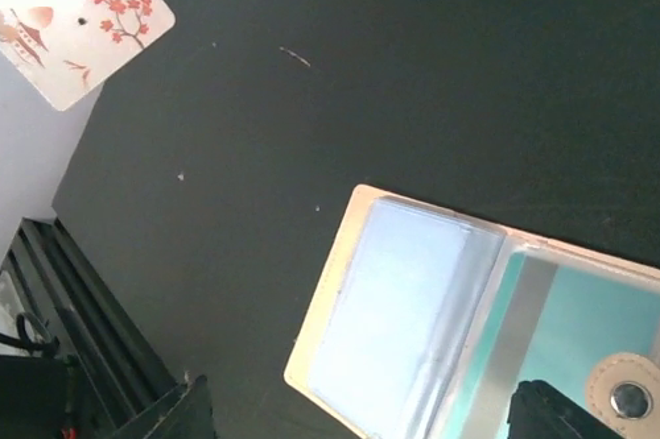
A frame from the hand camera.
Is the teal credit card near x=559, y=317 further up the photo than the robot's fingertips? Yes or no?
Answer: Yes.
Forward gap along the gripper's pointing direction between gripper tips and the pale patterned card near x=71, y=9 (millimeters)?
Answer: 104 millimeters along the approach axis.
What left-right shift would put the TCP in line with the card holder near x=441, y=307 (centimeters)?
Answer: From here, 3.3 centimeters to the right.
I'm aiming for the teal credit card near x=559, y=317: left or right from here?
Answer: I'm going with right.
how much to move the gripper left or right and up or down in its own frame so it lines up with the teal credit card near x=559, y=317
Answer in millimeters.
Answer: You'd move 69 millimeters to the right and 33 millimeters down.
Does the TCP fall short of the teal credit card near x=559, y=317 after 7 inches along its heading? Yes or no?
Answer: no
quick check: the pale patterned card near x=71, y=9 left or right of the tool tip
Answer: Easy: left.
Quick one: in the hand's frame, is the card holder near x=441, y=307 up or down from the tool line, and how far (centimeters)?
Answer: The TCP, moving up or down in gripper coordinates to center on the card holder near x=441, y=307, needs to go 4.7 centimeters down.
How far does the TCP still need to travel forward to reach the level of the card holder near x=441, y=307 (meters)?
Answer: Roughly 0.103 meters ahead of the tips.
